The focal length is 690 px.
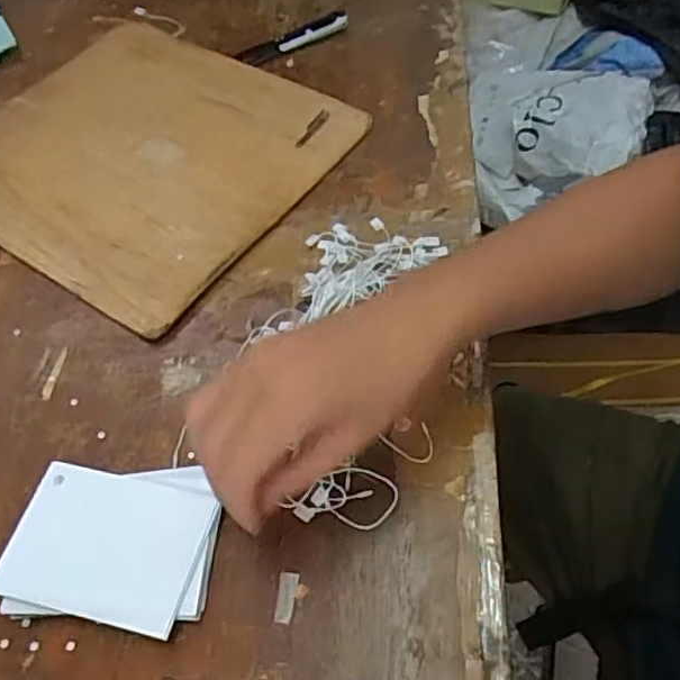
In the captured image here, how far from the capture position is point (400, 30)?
1.994ft

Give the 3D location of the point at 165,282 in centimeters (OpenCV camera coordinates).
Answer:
(-11.5, -3.8, 47.0)

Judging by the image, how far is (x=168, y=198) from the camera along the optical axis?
51.5cm

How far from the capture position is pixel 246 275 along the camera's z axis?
469 mm

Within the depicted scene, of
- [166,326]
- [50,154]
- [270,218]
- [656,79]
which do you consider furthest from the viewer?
[656,79]

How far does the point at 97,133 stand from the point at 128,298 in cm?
17.4

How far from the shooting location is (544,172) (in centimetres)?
93.8

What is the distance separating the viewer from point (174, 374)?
436 mm

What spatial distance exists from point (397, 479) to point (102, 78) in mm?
430

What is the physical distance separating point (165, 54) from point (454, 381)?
0.400 m

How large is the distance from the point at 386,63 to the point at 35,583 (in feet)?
1.503

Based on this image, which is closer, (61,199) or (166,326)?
(166,326)

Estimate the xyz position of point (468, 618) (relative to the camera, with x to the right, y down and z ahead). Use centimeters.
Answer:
(6.3, 13.6, 33.3)

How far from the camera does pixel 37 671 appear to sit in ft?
1.148

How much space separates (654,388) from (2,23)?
998 mm

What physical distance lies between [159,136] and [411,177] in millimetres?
202

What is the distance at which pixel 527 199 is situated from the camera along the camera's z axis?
91.5 cm

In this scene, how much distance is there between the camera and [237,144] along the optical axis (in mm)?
543

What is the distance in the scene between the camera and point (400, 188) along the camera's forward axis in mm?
501

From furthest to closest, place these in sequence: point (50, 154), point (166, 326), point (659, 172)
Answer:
point (50, 154), point (166, 326), point (659, 172)

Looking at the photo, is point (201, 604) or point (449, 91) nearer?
point (201, 604)

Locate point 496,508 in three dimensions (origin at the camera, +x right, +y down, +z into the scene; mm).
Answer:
(83, 89, 360)

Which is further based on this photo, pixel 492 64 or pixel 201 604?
pixel 492 64
